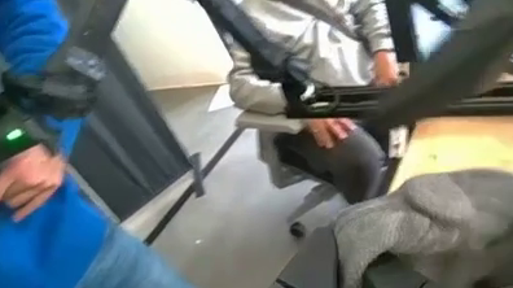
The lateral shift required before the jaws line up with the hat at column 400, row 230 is 1.2cm right.
